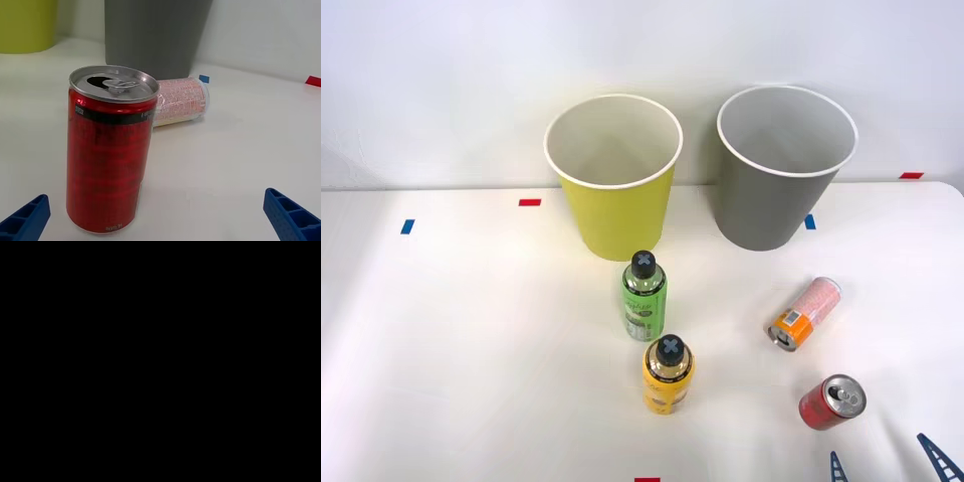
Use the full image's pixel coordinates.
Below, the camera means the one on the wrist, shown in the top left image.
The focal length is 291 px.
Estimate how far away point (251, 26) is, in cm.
57.7
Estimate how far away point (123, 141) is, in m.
0.160
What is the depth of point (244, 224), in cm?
23.0
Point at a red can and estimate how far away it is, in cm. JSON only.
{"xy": [109, 148], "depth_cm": 16.0}
